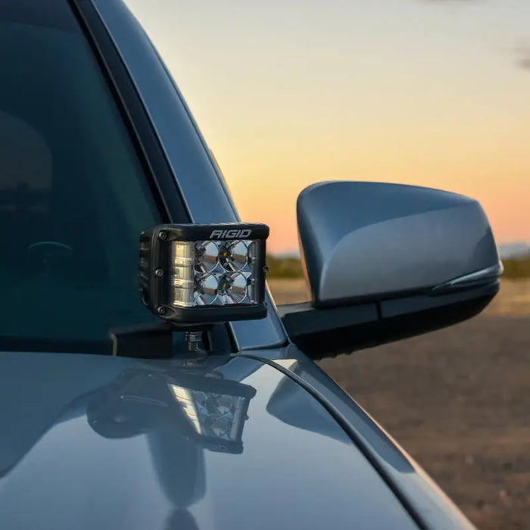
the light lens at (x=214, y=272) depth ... 5 ft
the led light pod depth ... 5 ft
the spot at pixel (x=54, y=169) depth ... 6 ft
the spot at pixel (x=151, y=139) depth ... 6 ft
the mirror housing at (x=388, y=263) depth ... 6 ft
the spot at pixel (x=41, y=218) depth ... 6 ft
